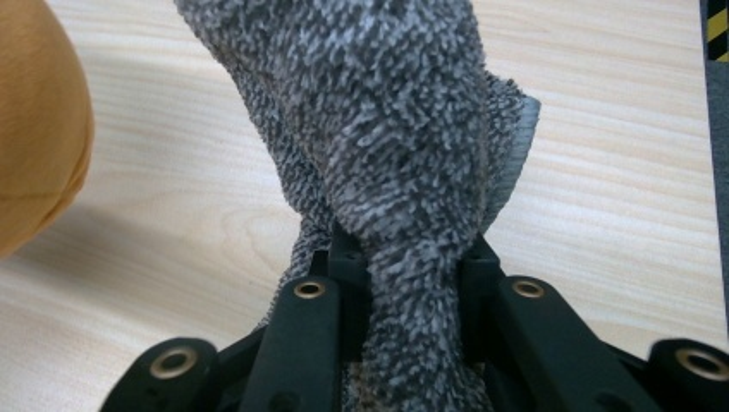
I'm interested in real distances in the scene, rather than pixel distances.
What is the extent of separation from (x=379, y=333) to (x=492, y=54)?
202 millimetres

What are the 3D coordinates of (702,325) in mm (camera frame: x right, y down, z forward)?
(139, 49, 153)

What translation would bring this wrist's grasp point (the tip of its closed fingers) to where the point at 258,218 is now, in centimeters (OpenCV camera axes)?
(-6.1, 0.0, 7.4)

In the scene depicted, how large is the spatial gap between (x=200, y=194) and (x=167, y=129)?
0.051 meters

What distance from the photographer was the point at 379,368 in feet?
0.246

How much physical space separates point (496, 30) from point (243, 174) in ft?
0.577

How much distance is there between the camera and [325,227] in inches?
3.63

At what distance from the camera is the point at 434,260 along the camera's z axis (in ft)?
0.243

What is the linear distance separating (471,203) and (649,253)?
0.462 feet

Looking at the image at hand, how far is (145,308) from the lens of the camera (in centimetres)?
17.1

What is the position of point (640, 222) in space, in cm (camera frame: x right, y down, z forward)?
(12.9, 0.8, 17.3)

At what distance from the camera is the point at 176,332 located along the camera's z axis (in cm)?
16.6

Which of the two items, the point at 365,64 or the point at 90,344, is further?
the point at 90,344

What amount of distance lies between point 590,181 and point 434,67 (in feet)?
0.499

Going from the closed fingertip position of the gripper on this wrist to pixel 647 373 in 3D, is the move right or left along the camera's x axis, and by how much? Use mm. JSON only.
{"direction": "right", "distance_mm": 36}

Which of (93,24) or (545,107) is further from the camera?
(93,24)

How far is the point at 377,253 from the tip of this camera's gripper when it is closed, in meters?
0.037

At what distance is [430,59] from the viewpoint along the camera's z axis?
0.068 metres

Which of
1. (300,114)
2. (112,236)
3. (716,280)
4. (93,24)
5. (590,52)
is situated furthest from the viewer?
(93,24)

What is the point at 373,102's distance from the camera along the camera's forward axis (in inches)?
2.72

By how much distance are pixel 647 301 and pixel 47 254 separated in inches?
11.09

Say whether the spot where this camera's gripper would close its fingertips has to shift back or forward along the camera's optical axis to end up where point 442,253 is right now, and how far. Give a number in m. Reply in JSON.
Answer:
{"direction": "back", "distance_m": 0.037}

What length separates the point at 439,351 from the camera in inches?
2.84

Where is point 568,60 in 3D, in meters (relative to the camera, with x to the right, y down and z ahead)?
(0.119, -0.085, 0.216)

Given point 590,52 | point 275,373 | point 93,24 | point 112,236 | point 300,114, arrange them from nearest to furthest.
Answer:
point 275,373 → point 300,114 → point 112,236 → point 590,52 → point 93,24

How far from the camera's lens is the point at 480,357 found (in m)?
0.077
